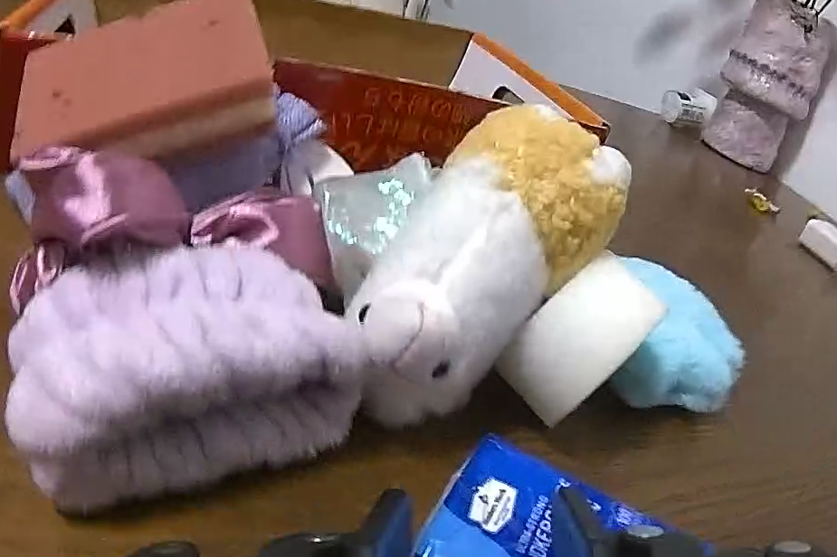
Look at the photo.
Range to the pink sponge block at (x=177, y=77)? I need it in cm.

Around 21.0 cm.

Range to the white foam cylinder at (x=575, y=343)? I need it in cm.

Around 21.3 cm.

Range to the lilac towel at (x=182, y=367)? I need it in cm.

Around 14.7 cm.

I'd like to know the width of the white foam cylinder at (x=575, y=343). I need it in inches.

roughly 1.2 in

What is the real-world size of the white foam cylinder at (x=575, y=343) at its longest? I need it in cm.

Roughly 5.5 cm at its longest.

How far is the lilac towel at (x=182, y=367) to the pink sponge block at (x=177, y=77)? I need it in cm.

That's roughly 12.4 cm.

